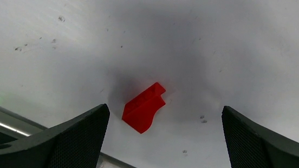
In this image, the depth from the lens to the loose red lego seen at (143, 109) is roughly 139 mm.
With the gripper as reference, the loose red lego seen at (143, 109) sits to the left.
